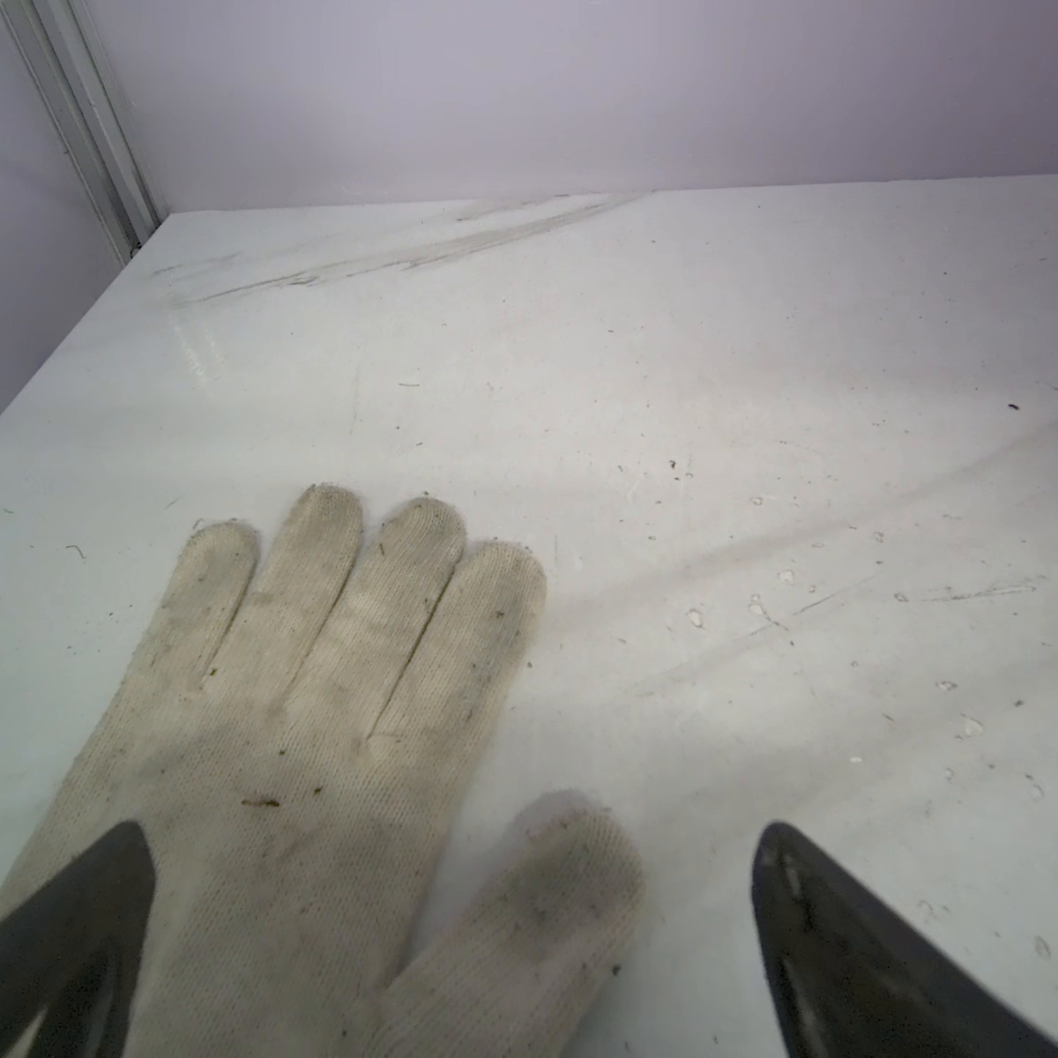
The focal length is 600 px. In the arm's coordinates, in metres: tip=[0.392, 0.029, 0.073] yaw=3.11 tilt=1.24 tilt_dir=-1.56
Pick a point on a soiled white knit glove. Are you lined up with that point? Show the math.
Soiled white knit glove: at (294, 729)
Spot straight below the gripper: (475, 937)
Error right in the image ≈ -0.048 m
Error up in the image ≈ 0.046 m
Image right, in the arm's axes = (cos(yaw), sin(yaw)) = (cos(3.11), sin(3.11)) = (-1.000, 0.032)
Image up, in the arm's axes = (-sin(yaw), cos(yaw)) = (-0.032, -1.000)
Move = error right × image right + error up × image up = -0.048 × (-1.000, 0.032) + 0.046 × (-0.032, -1.000) = (0.047, -0.048) m
Goal = tip + move = (0.392, 0.029) + (0.047, -0.048) = (0.439, -0.019) m
Distance to move = √(0.047² + (-0.048)²) = 0.067 m
Lined up (within 0.02 m)? 0.067 ≥ 0.02, so no
